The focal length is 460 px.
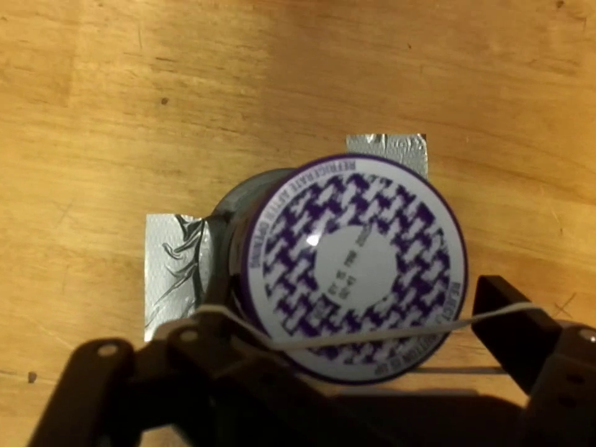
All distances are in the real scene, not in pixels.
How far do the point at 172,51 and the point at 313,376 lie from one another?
0.673 feet

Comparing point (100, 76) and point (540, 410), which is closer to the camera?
point (540, 410)

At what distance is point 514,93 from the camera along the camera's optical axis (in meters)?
0.289

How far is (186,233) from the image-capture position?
0.835 ft

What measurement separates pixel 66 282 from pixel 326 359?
0.572ft

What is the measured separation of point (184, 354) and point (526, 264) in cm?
24.4

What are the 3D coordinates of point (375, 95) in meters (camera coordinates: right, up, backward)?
(0.046, 0.076, -0.276)

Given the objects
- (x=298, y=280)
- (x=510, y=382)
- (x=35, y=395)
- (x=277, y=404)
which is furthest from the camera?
(x=510, y=382)

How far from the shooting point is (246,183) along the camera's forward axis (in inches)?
10.24

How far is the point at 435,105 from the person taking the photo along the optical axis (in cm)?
28.1

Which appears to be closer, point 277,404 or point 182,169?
point 277,404

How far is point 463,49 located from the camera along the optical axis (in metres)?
0.285

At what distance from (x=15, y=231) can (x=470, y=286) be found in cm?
26.3

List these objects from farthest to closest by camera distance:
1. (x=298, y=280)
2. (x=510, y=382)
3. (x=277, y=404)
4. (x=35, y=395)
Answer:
(x=510, y=382) > (x=35, y=395) > (x=298, y=280) > (x=277, y=404)

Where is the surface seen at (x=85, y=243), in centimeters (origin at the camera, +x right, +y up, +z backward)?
(-11.9, -1.1, -24.7)

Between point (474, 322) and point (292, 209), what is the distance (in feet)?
0.254

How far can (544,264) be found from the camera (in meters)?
0.287

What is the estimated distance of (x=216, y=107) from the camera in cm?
26.1

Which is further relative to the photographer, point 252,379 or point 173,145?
point 173,145

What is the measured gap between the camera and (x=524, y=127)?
0.949ft

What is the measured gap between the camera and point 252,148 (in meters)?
0.263

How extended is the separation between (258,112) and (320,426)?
21.5 centimetres

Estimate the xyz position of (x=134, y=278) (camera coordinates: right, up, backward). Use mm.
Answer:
(-92, -31, -250)
